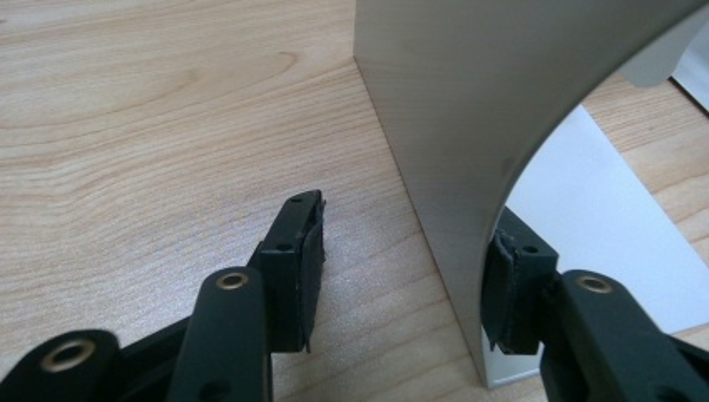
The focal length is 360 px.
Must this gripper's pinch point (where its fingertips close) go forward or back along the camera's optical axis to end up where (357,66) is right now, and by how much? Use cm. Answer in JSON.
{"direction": "forward", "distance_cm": 4.2}

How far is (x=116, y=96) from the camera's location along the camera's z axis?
5.51 inches

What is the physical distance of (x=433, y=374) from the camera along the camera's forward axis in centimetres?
9.5

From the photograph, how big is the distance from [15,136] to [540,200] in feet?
0.608

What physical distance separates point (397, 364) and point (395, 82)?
0.251 feet

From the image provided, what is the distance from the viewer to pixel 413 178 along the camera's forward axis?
109 mm

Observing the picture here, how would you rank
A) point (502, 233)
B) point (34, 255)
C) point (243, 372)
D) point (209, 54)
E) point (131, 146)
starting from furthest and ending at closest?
point (209, 54)
point (131, 146)
point (34, 255)
point (502, 233)
point (243, 372)

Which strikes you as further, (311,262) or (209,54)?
(209,54)

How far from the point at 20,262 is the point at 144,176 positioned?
0.041 m

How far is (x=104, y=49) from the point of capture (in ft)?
0.503

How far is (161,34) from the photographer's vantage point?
0.161 m

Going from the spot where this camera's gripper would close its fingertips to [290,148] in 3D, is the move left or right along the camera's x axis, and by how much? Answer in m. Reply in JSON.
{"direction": "left", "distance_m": 0.033}

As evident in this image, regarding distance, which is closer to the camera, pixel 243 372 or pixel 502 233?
pixel 243 372

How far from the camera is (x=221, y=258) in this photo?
0.108m

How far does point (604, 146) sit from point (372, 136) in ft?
0.296

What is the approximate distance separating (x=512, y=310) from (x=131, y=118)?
14.1cm

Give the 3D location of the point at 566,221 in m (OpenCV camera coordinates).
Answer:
(0.071, 0.007, 0.121)

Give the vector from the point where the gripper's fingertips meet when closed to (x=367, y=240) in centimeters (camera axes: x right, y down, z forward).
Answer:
(-0.6, 0.5, 0.1)

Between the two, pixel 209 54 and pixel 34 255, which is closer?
pixel 34 255

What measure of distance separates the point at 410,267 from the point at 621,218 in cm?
7.6

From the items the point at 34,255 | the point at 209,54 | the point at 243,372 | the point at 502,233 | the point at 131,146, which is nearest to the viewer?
the point at 243,372

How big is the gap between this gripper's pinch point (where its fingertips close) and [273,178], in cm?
4.2

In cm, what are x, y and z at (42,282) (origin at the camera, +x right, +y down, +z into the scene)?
(-8.8, 2.3, 10.2)

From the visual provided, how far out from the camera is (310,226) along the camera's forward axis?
8.4 cm

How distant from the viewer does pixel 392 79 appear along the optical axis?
0.105 meters

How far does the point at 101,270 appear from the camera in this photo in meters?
0.105

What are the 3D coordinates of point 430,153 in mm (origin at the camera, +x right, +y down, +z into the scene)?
(18, -12, 87)
